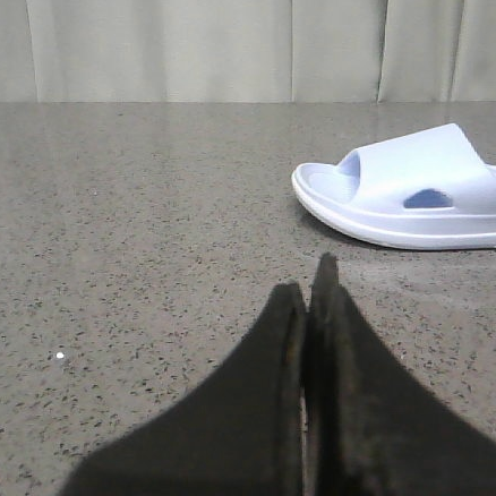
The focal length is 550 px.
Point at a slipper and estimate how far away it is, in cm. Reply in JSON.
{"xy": [417, 190], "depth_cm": 35.0}
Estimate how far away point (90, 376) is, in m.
0.24
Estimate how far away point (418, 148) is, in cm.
37.7
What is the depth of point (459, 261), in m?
0.34
